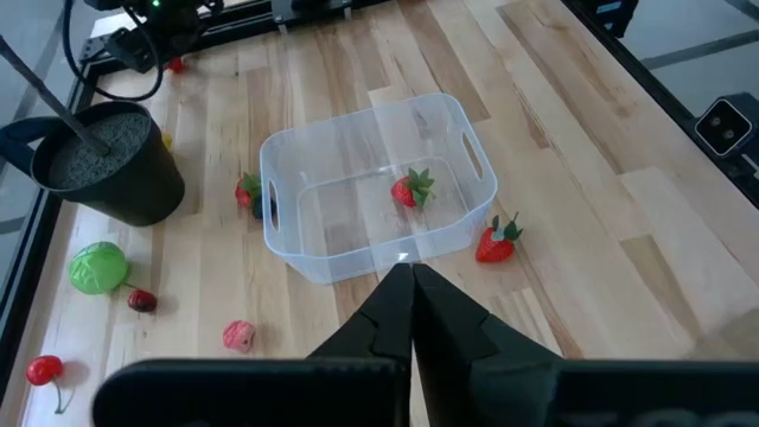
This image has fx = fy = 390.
If the strawberry at x=496, y=241 and the small red fruit at x=144, y=303 are sorted by x with reverse=True, which ends up last, the small red fruit at x=144, y=303 or the strawberry at x=496, y=241? the small red fruit
Would a robot be mistaken if it reported that the small red fruit at x=144, y=303 appears right of the strawberry at x=496, y=241 in the camera image? yes
